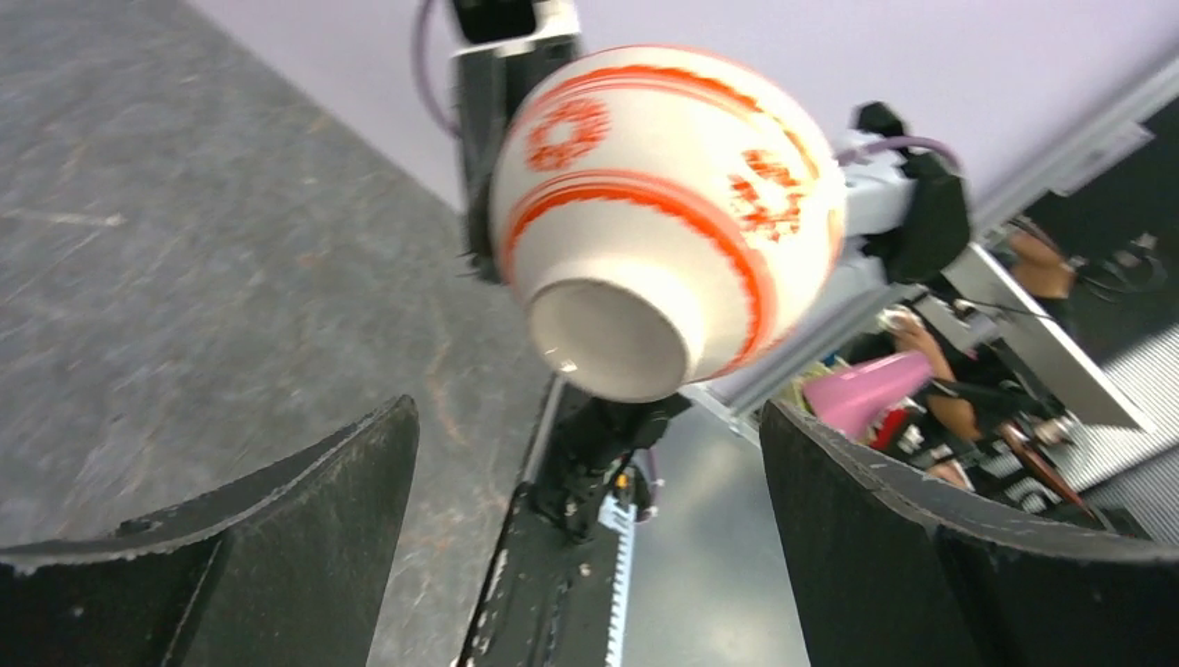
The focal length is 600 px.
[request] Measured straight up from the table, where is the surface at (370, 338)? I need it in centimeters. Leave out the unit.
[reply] 0.0
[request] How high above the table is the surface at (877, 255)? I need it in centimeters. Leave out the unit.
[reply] 33.8
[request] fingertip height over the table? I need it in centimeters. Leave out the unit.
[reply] 29.8
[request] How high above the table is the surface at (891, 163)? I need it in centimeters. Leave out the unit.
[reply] 38.6
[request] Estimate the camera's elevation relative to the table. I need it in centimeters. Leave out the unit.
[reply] 38.1
